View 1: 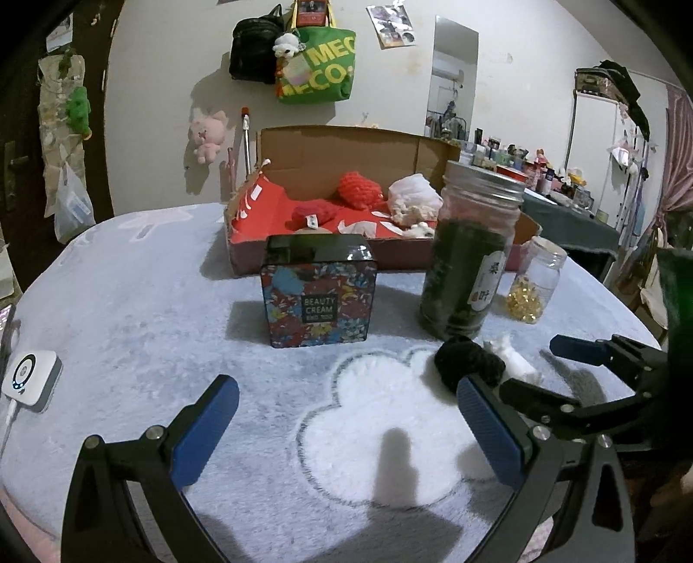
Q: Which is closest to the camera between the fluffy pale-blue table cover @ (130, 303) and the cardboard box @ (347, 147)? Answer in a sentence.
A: Of the two, the fluffy pale-blue table cover @ (130, 303) and the cardboard box @ (347, 147), the one nearest the camera is the fluffy pale-blue table cover.
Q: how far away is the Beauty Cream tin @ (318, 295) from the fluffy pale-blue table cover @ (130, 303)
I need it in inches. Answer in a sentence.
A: The fluffy pale-blue table cover @ (130, 303) and the Beauty Cream tin @ (318, 295) are 7.6 inches apart.
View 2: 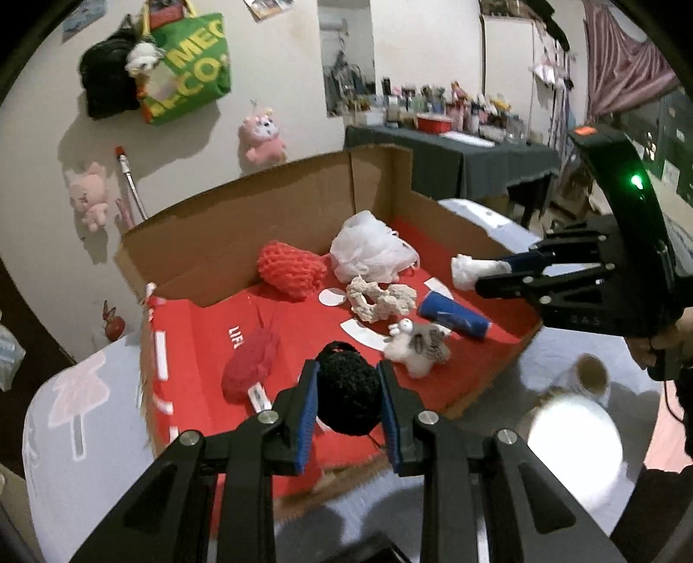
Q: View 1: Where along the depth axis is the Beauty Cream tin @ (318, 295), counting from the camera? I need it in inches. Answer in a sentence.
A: The camera sees the Beauty Cream tin @ (318, 295) at a depth of 6.2 inches.
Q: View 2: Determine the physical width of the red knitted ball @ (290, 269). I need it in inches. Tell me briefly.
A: Width-wise, the red knitted ball @ (290, 269) comes in at 2.2 inches.
